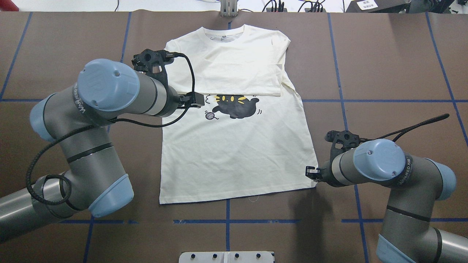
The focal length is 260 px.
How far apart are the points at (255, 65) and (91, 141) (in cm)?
66.0
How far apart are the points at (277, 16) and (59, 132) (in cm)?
89.8
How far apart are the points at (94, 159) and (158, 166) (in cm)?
40.4
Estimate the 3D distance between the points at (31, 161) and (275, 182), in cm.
77.8
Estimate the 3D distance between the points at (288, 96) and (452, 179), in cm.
51.9
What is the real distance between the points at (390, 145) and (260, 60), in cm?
59.1
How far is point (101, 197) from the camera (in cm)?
41.6
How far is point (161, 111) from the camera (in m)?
0.526
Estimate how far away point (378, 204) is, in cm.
78.6
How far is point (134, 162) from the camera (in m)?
0.819
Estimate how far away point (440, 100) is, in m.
0.908
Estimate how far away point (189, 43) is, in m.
0.984
